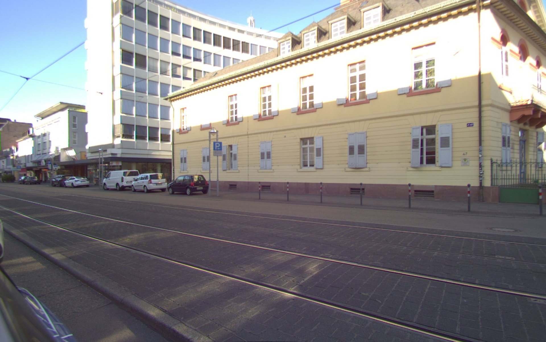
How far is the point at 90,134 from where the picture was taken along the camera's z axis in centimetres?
4306

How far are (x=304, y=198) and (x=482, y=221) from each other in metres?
9.29

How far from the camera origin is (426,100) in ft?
46.8

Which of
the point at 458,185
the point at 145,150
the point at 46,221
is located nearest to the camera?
the point at 46,221

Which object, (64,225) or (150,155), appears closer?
(64,225)

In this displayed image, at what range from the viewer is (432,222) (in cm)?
843

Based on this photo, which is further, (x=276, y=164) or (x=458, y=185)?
(x=276, y=164)

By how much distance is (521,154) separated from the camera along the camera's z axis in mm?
14708

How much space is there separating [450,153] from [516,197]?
3087 mm

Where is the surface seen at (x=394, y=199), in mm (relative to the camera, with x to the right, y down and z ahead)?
(6471, 1484, 14635)

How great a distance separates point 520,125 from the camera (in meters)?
14.7

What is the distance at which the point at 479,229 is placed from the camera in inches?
279

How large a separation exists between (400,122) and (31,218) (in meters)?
16.5

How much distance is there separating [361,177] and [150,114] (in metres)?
33.6

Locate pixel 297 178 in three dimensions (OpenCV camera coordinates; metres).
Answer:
(1.92, 0.56, 19.20)

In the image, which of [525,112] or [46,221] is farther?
[525,112]

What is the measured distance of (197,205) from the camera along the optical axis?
14.5 meters

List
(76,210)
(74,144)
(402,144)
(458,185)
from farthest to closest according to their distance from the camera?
1. (74,144)
2. (402,144)
3. (458,185)
4. (76,210)

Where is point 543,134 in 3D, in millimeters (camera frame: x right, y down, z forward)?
(15962, -1982, 16502)

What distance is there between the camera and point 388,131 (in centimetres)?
1548

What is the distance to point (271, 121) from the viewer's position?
20623 millimetres

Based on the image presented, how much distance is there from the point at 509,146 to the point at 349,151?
24.6 feet

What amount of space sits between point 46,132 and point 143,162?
3611 centimetres
